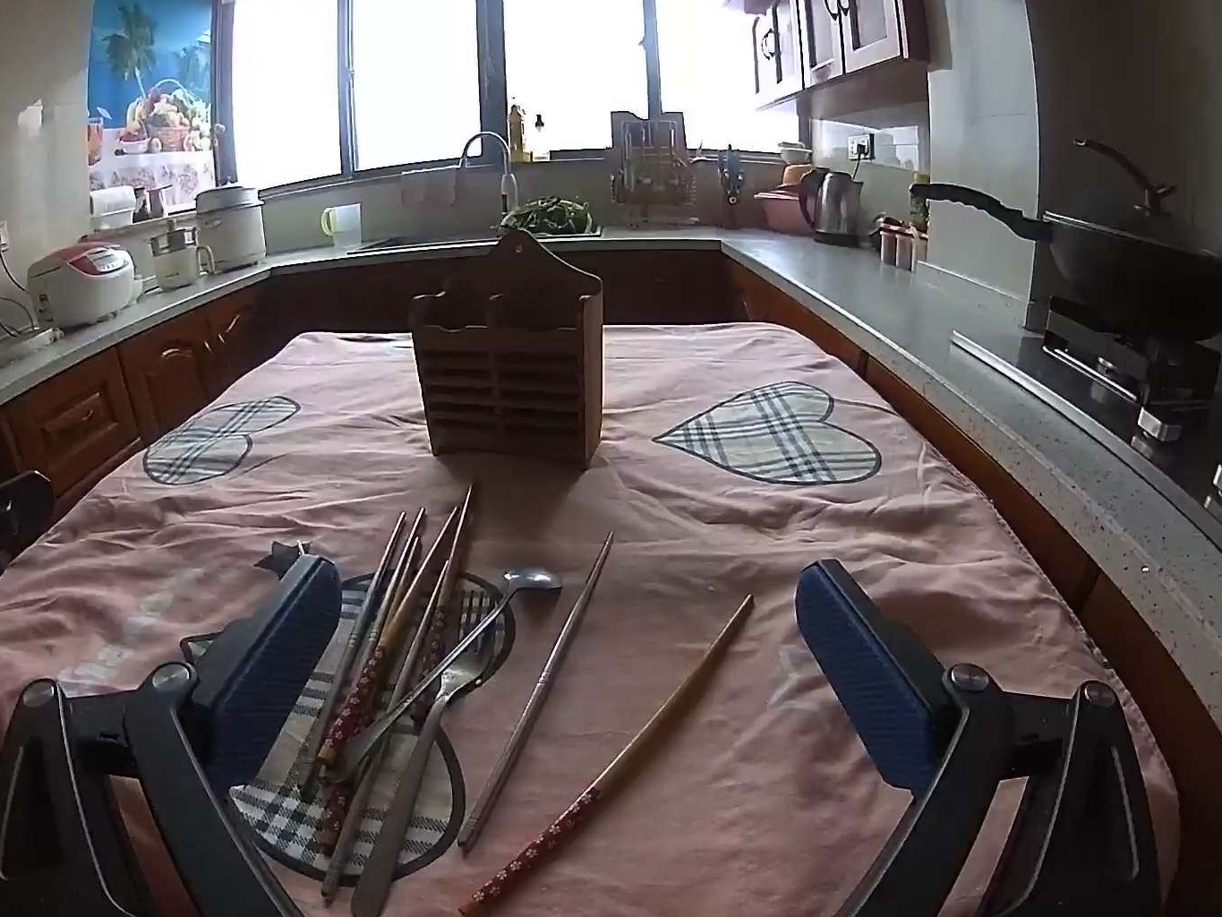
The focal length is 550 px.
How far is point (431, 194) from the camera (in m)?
2.013
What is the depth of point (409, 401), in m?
0.583
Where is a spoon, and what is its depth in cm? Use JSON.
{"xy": [525, 577], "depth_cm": 31.4}
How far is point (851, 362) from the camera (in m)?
0.691
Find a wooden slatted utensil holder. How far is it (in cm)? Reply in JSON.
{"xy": [510, 342], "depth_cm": 42.4}
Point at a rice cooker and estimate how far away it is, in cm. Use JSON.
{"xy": [227, 213], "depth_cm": 157.8}
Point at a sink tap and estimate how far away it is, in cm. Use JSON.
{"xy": [506, 181], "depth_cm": 187.1}
